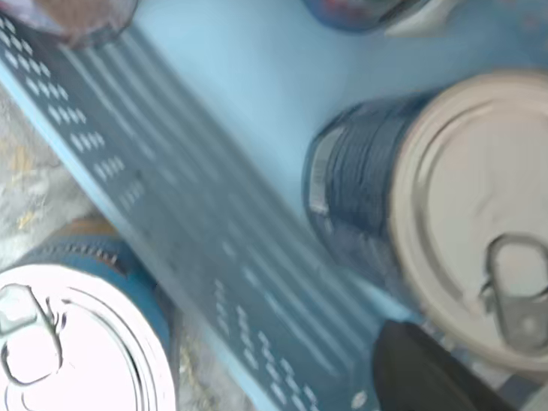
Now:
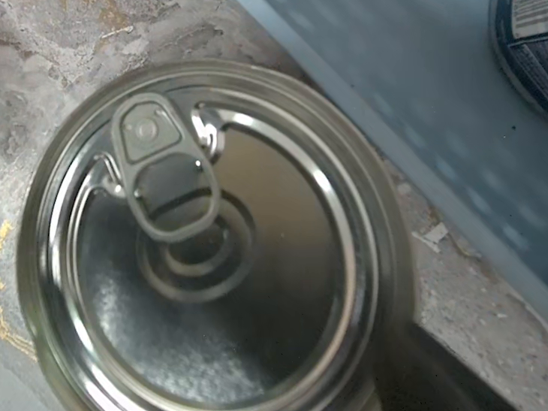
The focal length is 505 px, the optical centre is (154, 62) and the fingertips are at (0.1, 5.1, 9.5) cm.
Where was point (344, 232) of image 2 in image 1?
[143, 389]
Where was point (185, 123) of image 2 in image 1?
[42, 306]
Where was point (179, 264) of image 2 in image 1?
[30, 406]
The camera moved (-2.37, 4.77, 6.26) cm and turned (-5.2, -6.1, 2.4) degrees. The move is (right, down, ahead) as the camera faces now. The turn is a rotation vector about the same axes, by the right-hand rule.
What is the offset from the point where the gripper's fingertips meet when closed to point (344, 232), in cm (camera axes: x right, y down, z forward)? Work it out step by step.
Same point in image 1: (143, 389)
Lens distortion: small
Without the rotation = (143, 389) rotated by (5.2, 6.1, -2.4) degrees = (208, 328)
Disparity in x = 208 − 344 = -136 px
Pixels from centre = 208 − 154 = 54 px
Depth = (focal length × move right − pixels from centre × move ahead) / disparity = (505 × (-2.37) − 54 × 6.26) / (-136) = (-1196.85 − 338.04) / (-136) = -1534.89 / (-136) = 11.3 cm
Right of the camera ≈ 4.3 cm
Down from the camera ≈ 3.6 cm
Offset = (right, down, depth) − fingertips = (4.3, 3.6, 11.3) − (0.1, 5.1, 9.5) = (4.2, -1.5, 1.8) cm
Between the fingers? no
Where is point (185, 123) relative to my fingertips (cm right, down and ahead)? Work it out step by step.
Same point in image 1: (42, 306)
Lens distortion: small, but non-square pixels can throw off triangulation
Depth ≈ 11.4 cm
Right of the camera = (x − centre x) × depth / focal length = (185 − 154) × 11.4 / 505 = 0.7 cm
Down from the camera = (y − centre y) × depth / focal length = (123 − 62) × 11.4 / 505 = 1.4 cm
Offset = (right, down, depth) − fingertips = (0.7, 1.4, 11.4) − (0.1, 5.1, 9.5) = (0.6, -3.7, 1.9) cm
Between the fingers? no
